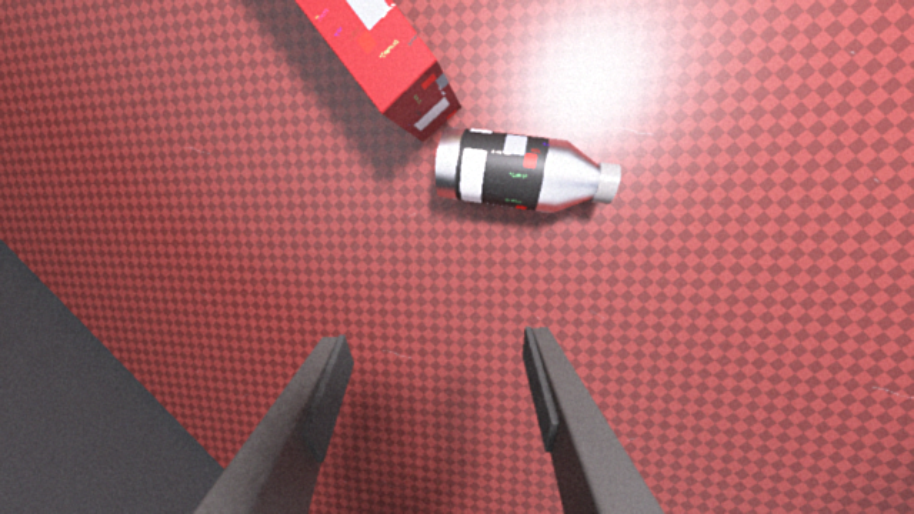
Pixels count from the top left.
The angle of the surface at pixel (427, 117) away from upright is 0°.
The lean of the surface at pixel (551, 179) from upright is 81°.
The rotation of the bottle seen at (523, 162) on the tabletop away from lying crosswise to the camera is 8°.
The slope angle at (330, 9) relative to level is 0°.
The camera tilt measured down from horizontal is 76°.
